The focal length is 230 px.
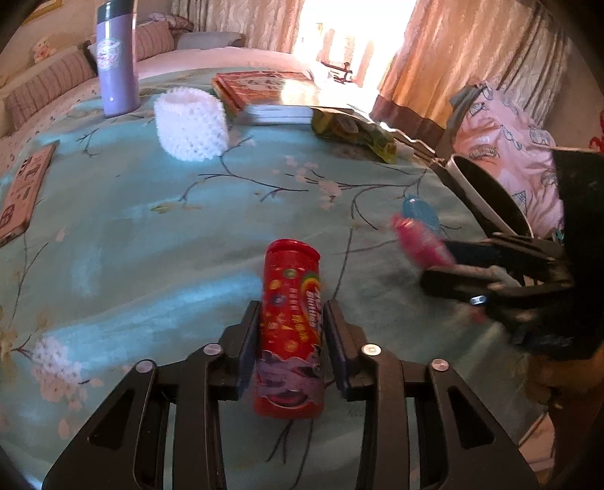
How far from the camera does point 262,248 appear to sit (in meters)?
0.15

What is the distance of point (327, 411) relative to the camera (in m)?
0.10

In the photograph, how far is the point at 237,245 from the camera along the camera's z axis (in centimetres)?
14.7

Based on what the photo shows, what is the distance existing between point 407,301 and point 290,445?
0.12 metres

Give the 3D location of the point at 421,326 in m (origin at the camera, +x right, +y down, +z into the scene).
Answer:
(0.089, 0.054, 0.135)

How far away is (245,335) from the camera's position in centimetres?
8.7

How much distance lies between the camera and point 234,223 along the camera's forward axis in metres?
0.16

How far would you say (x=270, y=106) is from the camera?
22.2 centimetres

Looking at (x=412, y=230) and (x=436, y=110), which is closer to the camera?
(x=412, y=230)

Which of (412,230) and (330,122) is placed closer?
(412,230)

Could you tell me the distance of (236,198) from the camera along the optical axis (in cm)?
17.1

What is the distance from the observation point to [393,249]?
0.564ft

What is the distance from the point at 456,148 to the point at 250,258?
156.6 cm

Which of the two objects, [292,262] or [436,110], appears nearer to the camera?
[292,262]

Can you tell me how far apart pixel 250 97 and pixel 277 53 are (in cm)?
151.7

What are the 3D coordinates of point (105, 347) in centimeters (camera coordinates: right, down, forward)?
(-10.3, 5.5, 9.0)

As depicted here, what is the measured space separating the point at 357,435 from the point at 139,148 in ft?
0.97

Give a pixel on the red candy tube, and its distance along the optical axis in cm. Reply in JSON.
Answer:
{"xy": [291, 332], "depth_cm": 9.5}
